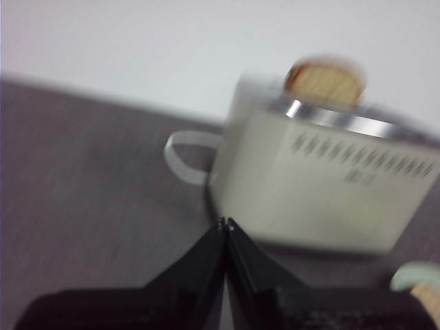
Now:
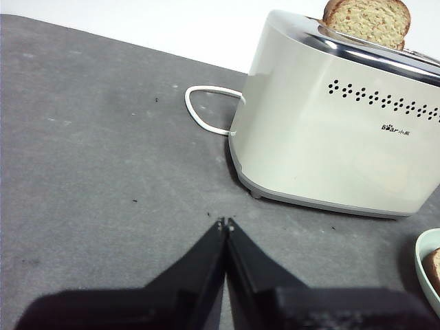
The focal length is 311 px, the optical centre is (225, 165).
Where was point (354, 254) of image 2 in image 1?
hidden
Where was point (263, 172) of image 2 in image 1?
[240, 216]
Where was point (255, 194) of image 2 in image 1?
hidden
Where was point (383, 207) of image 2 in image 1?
[357, 247]
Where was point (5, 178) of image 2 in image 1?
out of view
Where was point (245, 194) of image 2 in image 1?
hidden
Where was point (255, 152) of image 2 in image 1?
[232, 197]
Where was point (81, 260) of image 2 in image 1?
hidden
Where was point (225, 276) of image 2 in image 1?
on the gripper
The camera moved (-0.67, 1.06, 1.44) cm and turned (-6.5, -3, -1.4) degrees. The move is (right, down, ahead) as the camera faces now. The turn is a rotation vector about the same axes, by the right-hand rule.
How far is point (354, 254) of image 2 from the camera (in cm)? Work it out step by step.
Match in image 1: hidden, so can't triangulate
Estimated depth ≈ 32.9 cm
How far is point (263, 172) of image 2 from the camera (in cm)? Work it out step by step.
Match in image 1: (240, 216)
Lens distortion: small
With the camera's turn undone = (240, 216) rotated by (6.5, 3, 1.4) degrees = (255, 181)
Disparity in y = 181 − 172 = 9 px, too small to triangulate
Estimated depth ≈ 33.4 cm
